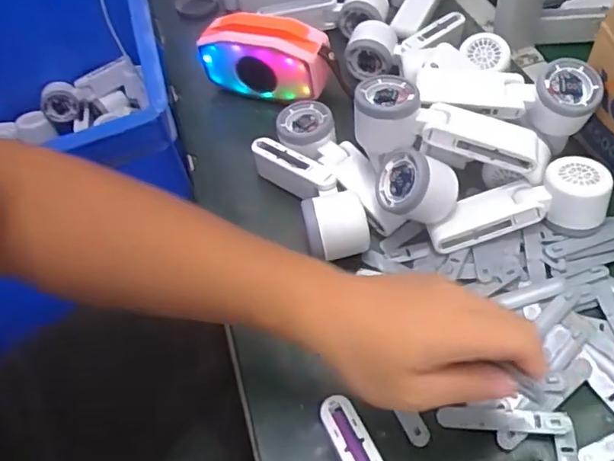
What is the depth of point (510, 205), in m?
0.490
